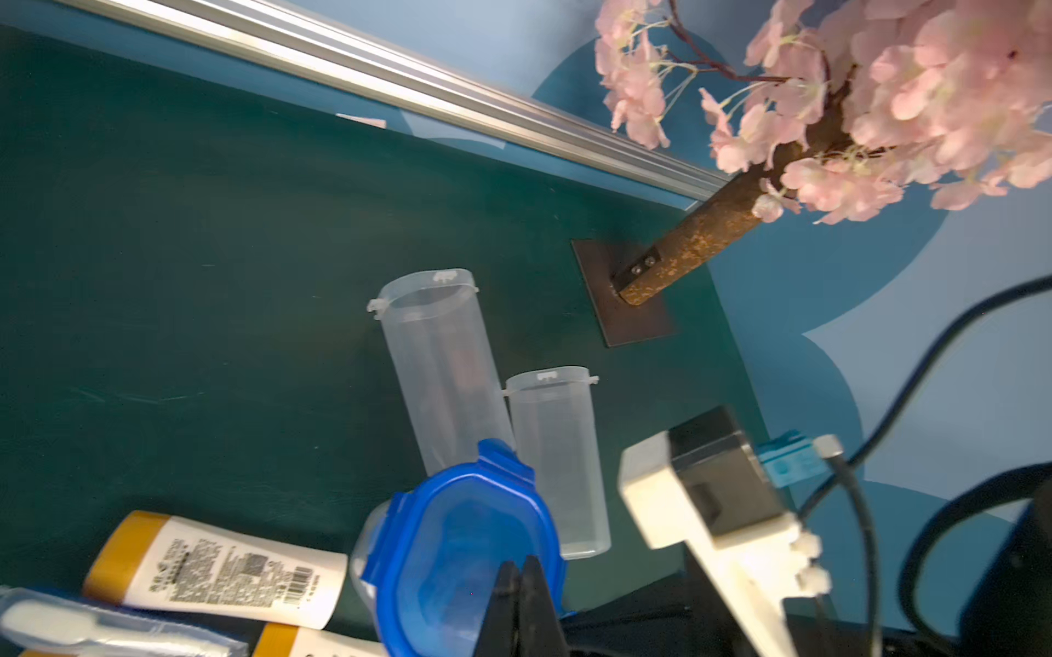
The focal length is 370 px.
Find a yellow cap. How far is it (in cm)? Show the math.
Location: (115, 566)
Endpoints: (105, 543), (140, 563)
Span in pixels = sqrt((140 - 105)^2 + (563 - 543)^2) = 40 px
Real span: about 2.0 cm
Depth = focal length * real span / span in pixels = 370 * 2.0 / 40 = 18.5 cm
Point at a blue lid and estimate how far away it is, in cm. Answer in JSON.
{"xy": [473, 521], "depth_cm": 16.6}
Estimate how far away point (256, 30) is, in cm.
26.9
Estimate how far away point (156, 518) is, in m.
0.204
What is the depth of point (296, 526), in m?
0.245
